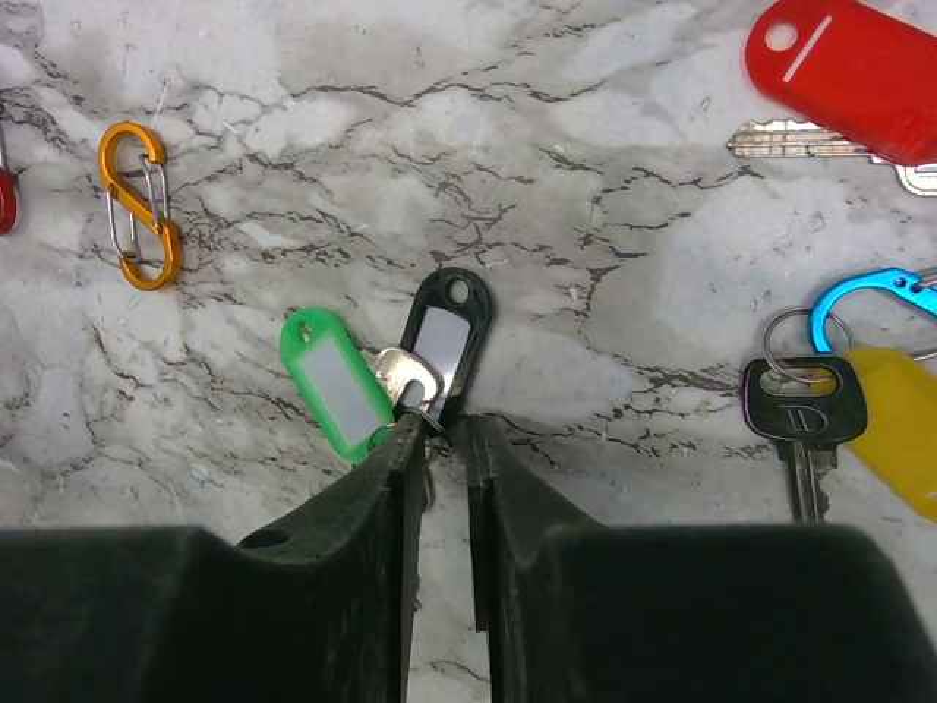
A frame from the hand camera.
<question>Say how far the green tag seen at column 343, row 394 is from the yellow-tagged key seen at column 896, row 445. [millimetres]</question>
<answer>approx. 134 millimetres</answer>
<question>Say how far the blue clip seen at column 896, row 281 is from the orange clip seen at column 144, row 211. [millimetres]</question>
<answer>approx. 199 millimetres</answer>
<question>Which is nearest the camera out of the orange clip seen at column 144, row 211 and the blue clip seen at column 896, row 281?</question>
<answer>the blue clip</answer>
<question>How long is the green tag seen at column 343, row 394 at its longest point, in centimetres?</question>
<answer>approx. 4.2 centimetres</answer>
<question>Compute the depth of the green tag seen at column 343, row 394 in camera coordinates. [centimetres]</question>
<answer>approx. 16.3 centimetres</answer>
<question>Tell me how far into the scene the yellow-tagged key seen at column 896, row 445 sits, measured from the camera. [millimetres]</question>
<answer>approx. 122 millimetres</answer>
